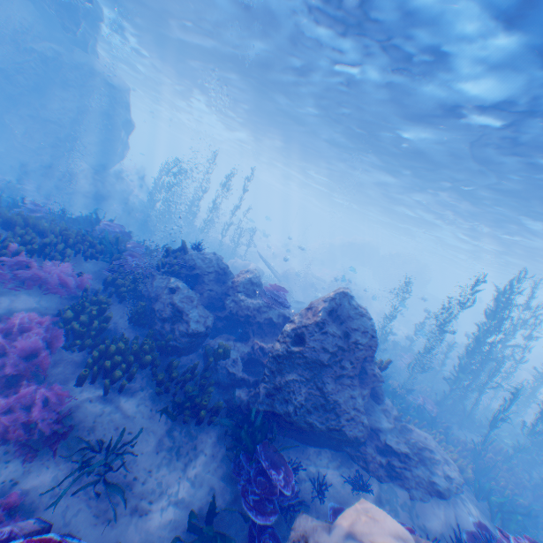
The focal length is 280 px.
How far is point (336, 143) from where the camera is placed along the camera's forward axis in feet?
69.5

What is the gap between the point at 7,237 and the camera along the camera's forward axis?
24.6 ft

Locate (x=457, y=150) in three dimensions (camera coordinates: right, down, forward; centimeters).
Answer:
(940, -612, 1428)

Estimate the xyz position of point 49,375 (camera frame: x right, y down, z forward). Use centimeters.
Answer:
(-492, 231, 625)

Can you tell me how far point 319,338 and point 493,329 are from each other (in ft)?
39.1

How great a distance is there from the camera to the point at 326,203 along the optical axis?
54.8 meters

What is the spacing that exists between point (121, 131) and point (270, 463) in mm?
24764

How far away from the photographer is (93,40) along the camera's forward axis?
18.0m

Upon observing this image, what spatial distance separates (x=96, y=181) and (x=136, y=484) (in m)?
20.4

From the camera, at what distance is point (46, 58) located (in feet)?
54.7

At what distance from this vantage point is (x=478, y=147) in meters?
13.2

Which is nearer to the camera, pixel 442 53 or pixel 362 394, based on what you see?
pixel 362 394

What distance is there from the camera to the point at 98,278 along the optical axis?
30.1ft

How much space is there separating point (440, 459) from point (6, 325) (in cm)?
1153

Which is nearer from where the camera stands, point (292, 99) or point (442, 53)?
point (442, 53)

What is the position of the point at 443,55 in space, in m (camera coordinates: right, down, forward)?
(5.58, -7.02, 9.13)

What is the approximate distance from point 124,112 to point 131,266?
58.7ft

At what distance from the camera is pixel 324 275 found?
39.7m

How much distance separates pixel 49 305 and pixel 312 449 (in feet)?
26.6

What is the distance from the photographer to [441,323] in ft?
43.7

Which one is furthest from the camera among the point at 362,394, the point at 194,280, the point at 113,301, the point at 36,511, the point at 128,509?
the point at 194,280

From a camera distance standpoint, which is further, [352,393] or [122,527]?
[352,393]

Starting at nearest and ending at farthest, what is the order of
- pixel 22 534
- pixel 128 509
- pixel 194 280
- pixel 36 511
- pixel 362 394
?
1. pixel 22 534
2. pixel 36 511
3. pixel 128 509
4. pixel 362 394
5. pixel 194 280
